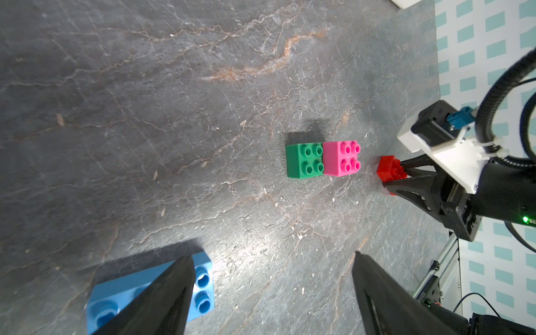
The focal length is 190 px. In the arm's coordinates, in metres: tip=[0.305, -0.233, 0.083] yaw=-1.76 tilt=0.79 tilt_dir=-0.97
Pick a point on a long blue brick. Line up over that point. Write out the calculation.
Long blue brick: pixel (202, 283)
Going straight down, the gripper lands at: (220, 234)
Offset right in the image ≈ -0.020 m
Offset up in the image ≈ -0.021 m
Image right, in the arm's axes = (cos(yaw), sin(yaw)) = (cos(-1.76), sin(-1.76)) = (-0.188, -0.982)
Image up, in the arm's axes = (-sin(yaw), cos(yaw)) = (0.982, -0.188)
Move = offset right * image right + offset up * image up = -0.020 * (-0.188, -0.982) + (-0.021) * (0.982, -0.188) = (-0.017, 0.024) m
New position = tip + move = (0.305, -0.233) + (-0.017, 0.024) = (0.288, -0.209) m
Distance to move = sqrt((-0.017)^2 + 0.024^2) = 0.029 m
Already lined up (within 0.02 m)? 0.029 >= 0.02, so no
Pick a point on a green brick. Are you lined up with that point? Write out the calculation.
Green brick: pixel (304, 161)
Going straight down, the gripper lands at: (220, 234)
Offset right in the image ≈ 0.074 m
Offset up in the image ≈ 0.057 m
Image right, in the arm's axes = (cos(yaw), sin(yaw)) = (cos(-1.76), sin(-1.76)) = (-0.188, -0.982)
Image up, in the arm's axes = (-sin(yaw), cos(yaw)) = (0.982, -0.188)
Move = offset right * image right + offset up * image up = 0.074 * (-0.188, -0.982) + 0.057 * (0.982, -0.188) = (0.042, -0.083) m
New position = tip + move = (0.305, -0.233) + (0.042, -0.083) = (0.347, -0.316) m
Distance to move = sqrt(0.042^2 + (-0.083)^2) = 0.093 m
Lined up (within 0.02 m)? 0.093 >= 0.02, so no
